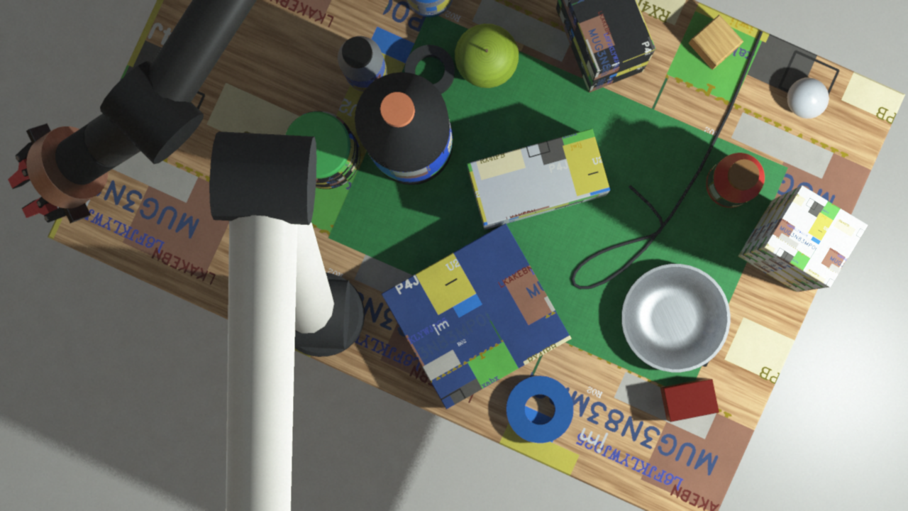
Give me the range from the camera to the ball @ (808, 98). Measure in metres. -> 2.01
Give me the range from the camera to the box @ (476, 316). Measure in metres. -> 2.00
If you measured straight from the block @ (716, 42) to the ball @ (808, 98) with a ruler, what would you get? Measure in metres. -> 0.11
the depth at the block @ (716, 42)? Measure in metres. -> 2.02
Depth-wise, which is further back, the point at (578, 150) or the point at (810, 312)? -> point at (810, 312)
